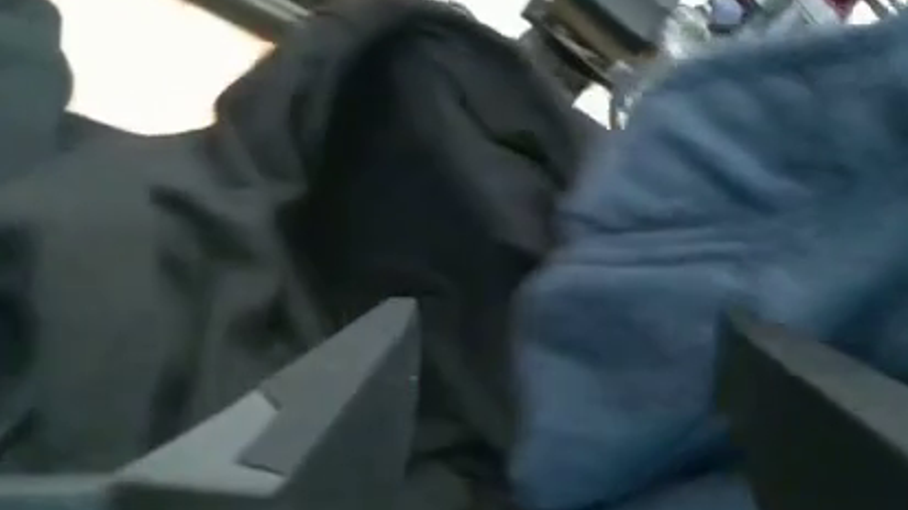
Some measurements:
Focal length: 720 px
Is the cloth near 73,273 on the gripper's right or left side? left
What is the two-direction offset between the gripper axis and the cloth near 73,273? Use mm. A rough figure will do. left 128 mm, down 28 mm
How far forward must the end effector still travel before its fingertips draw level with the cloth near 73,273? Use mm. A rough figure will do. 80 mm
